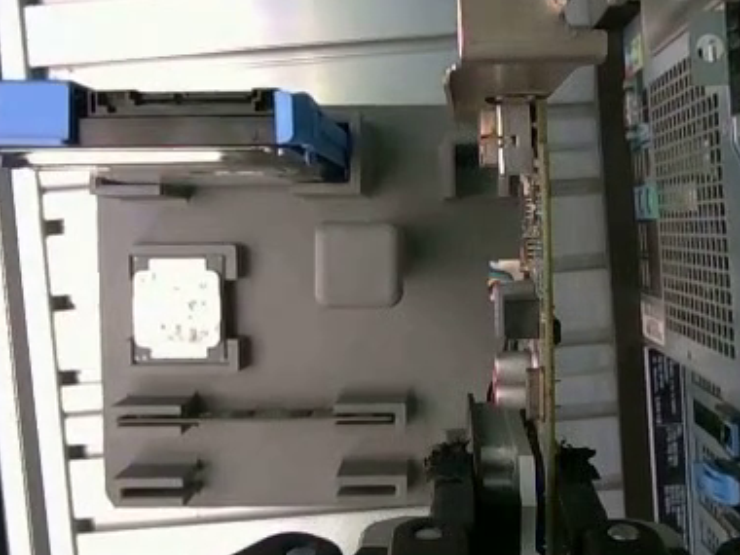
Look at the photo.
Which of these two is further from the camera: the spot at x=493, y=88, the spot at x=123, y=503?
spot at x=123, y=503
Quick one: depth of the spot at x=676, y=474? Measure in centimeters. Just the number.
37.9
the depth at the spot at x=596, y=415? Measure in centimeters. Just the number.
39.8
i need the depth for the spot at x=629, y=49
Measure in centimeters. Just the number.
35.4
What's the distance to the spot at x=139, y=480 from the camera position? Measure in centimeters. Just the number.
39.7
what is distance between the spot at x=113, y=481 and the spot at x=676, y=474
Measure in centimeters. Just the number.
28.3
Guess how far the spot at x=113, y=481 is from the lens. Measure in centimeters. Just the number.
40.0
